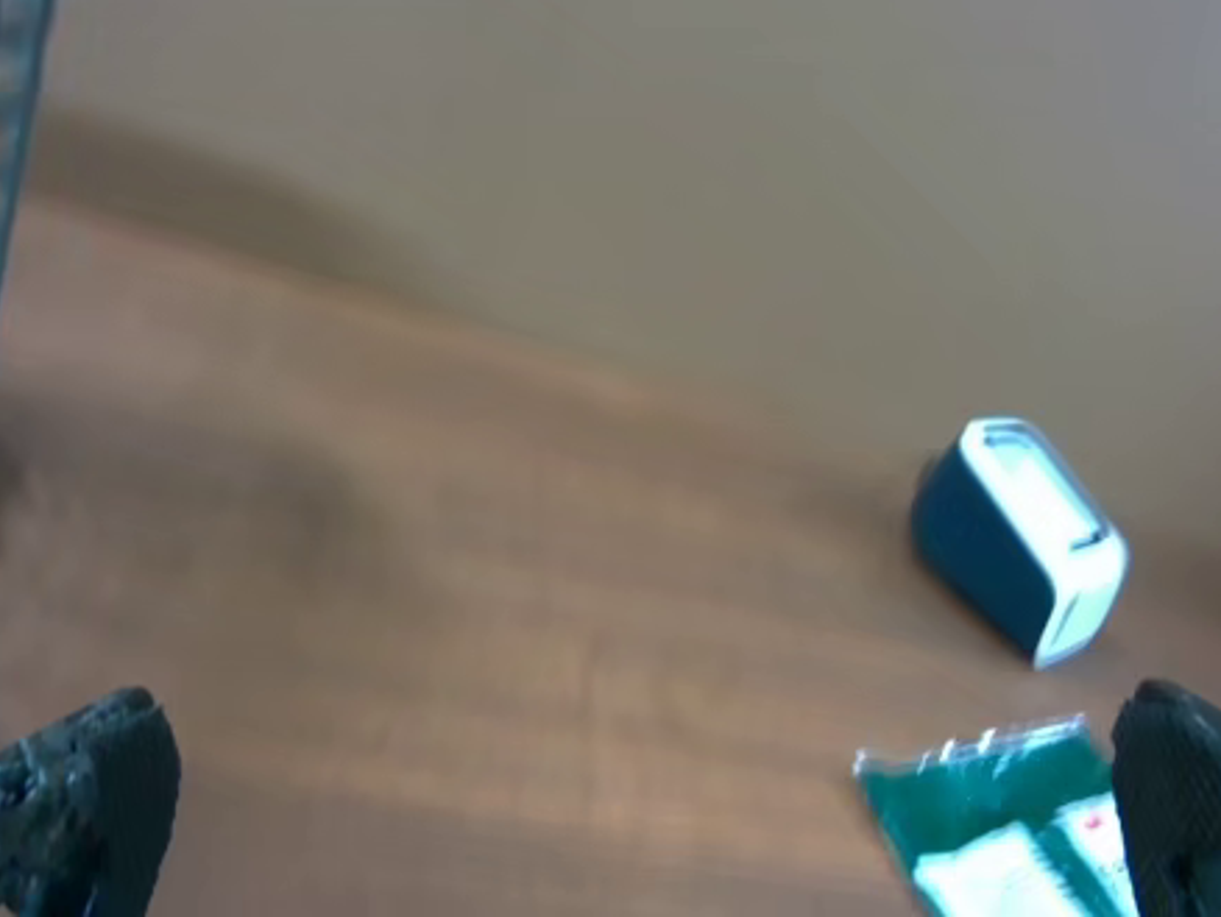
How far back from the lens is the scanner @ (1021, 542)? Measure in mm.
495
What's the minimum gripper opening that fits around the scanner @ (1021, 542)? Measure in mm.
127
